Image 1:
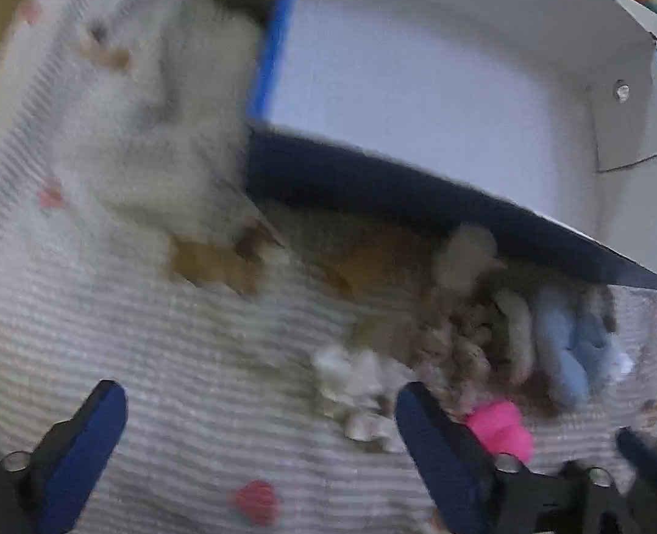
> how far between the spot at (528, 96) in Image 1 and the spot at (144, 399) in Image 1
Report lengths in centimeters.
38.5cm
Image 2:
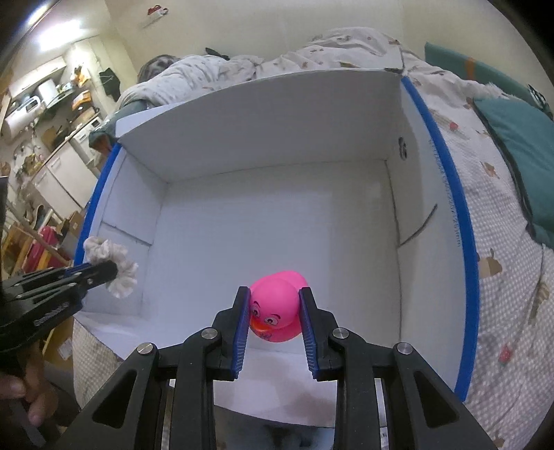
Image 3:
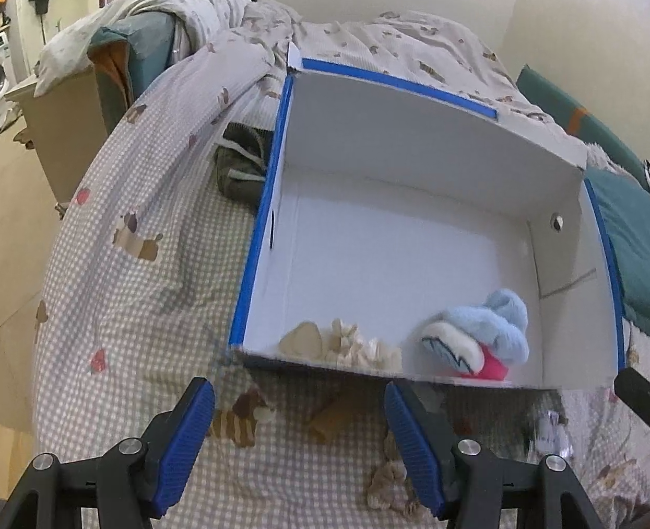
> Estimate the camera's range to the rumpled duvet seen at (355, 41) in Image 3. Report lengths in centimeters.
91.8cm
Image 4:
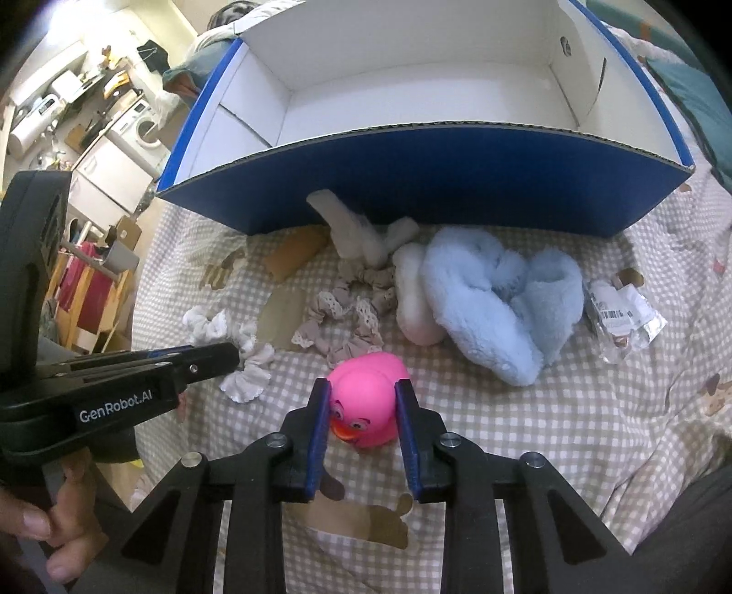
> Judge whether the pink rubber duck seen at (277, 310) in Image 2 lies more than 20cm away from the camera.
no
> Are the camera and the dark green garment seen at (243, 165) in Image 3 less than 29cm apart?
no
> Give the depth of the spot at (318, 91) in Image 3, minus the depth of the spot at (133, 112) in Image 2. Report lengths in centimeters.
-18.2cm
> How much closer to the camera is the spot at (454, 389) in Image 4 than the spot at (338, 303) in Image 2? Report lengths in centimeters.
5.2cm
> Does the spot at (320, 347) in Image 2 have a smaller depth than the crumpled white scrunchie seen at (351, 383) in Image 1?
yes
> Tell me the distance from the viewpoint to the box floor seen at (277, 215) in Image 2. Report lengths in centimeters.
23.3cm
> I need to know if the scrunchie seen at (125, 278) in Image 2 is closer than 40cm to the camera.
yes
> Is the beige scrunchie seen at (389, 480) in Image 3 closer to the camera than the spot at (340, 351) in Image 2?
no
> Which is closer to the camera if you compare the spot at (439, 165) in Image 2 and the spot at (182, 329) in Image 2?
the spot at (439, 165) in Image 2
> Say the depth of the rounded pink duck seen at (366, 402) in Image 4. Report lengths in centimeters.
10.4cm
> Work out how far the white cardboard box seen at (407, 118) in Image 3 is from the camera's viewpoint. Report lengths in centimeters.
26.9cm
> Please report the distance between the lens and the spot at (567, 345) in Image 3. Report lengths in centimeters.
27.0cm
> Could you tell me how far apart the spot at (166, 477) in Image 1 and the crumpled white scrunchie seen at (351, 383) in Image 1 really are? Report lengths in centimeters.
9.8cm
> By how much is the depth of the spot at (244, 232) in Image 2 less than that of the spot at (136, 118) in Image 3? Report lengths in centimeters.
11.0cm
